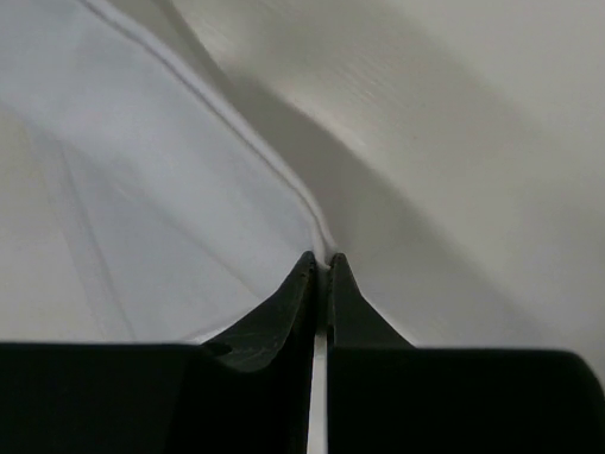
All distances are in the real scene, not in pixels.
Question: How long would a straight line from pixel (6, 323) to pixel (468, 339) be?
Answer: 34.3 centimeters

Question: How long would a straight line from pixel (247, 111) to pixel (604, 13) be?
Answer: 23.8 centimeters

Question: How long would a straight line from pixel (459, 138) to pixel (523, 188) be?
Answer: 5.2 centimeters

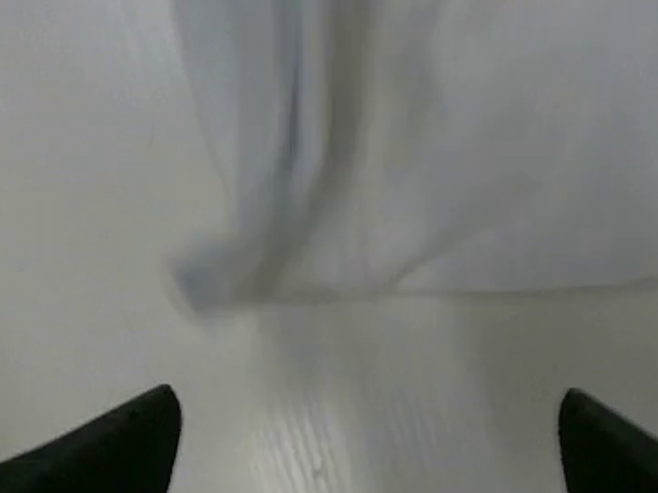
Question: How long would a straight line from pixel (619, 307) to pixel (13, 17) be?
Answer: 21.3 centimeters

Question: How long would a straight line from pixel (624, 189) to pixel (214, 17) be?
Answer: 13.4 centimeters

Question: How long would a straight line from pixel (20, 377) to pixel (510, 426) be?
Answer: 18.8 centimeters

